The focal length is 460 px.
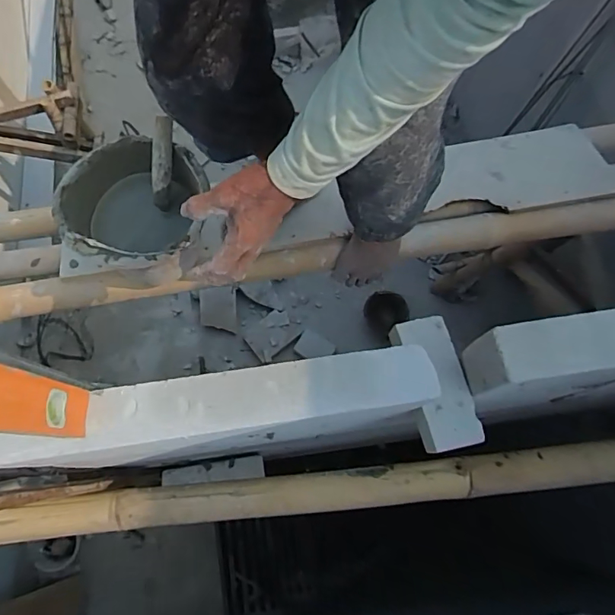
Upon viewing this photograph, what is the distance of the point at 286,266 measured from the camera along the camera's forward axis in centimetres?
85.4

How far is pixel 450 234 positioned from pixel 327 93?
614mm

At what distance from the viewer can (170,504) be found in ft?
2.756

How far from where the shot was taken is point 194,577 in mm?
2370

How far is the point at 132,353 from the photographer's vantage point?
269.4 cm

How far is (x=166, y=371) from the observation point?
267.4 centimetres

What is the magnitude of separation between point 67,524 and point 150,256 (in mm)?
541

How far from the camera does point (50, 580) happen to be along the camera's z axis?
2.228 metres

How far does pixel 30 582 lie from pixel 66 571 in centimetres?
16.6

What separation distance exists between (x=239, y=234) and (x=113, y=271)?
48.4cm

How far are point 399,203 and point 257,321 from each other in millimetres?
2251

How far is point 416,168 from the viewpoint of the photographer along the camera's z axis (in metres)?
0.475

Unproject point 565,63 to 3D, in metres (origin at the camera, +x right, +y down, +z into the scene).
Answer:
(1.089, -1.040, 1.997)

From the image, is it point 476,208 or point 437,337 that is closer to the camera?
point 437,337

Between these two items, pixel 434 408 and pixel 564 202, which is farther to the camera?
pixel 564 202

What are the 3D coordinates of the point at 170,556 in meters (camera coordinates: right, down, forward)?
(-0.714, 1.288, 2.426)

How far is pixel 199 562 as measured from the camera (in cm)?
240.6

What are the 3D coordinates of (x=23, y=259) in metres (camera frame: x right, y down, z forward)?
(-0.576, -0.097, 0.895)

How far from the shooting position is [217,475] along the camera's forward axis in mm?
1271

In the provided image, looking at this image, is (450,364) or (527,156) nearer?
(450,364)

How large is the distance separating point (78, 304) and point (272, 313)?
6.306 feet

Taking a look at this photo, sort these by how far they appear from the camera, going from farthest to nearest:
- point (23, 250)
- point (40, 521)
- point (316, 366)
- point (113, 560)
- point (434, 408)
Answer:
1. point (113, 560)
2. point (23, 250)
3. point (40, 521)
4. point (434, 408)
5. point (316, 366)

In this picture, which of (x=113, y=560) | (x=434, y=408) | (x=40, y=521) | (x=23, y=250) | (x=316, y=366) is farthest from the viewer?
(x=113, y=560)
